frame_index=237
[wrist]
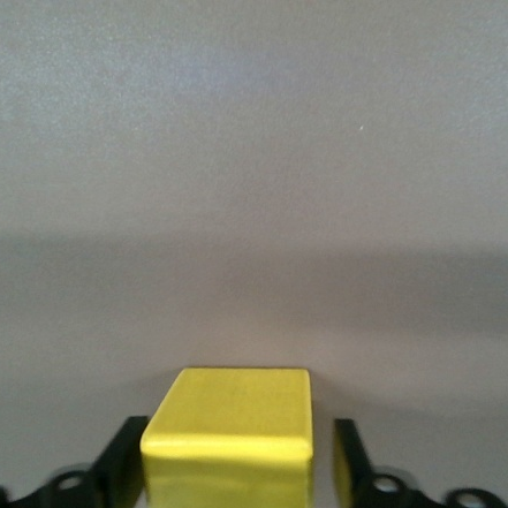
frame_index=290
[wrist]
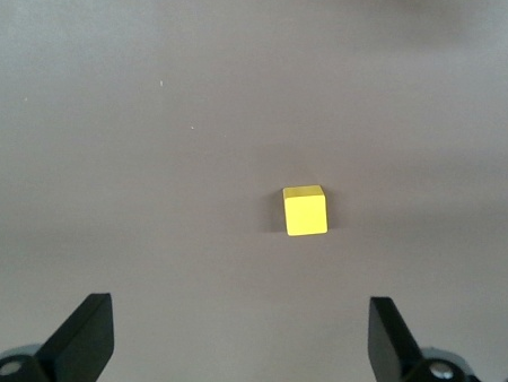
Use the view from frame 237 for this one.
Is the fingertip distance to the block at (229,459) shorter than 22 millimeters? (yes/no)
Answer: no
